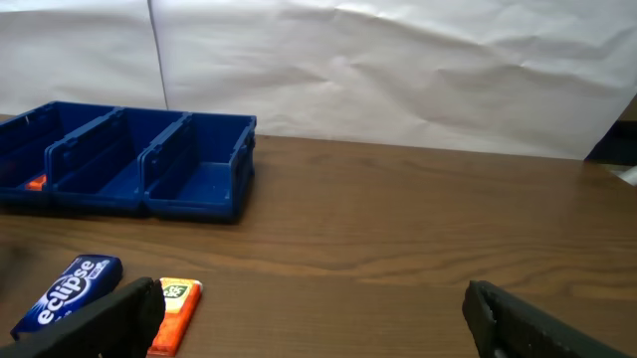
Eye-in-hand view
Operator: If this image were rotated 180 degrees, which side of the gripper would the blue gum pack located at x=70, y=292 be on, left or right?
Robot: right
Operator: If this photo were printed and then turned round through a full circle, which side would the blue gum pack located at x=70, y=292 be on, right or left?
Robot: left
